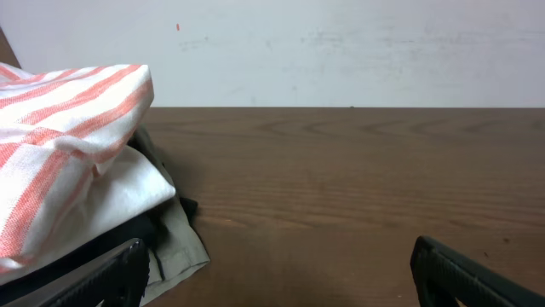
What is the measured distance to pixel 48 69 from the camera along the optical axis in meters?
0.590

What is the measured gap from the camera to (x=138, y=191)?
224 mm

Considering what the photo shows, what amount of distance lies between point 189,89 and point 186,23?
0.434ft

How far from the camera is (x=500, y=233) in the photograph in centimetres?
31.0

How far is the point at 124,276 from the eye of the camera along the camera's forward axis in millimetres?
81

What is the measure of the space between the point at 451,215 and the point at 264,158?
10.44 inches

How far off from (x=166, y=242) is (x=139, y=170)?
80 millimetres

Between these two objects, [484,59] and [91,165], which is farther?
[484,59]

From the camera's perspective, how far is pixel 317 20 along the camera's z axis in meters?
0.525

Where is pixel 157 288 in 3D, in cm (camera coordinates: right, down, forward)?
(-10.7, 12.3, 25.0)

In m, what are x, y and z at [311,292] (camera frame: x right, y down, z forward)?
(0.034, 0.128, 0.254)

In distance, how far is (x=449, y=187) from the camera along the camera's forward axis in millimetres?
379

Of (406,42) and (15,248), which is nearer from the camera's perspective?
(15,248)

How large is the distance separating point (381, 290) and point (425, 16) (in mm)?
500

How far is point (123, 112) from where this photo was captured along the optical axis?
0.680 feet

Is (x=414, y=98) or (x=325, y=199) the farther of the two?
(x=414, y=98)

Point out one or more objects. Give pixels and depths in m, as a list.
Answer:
- white wall (341,51): 0.553 m
- plain white folded garment (101,200): 0.200 m

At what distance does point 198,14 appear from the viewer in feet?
1.725
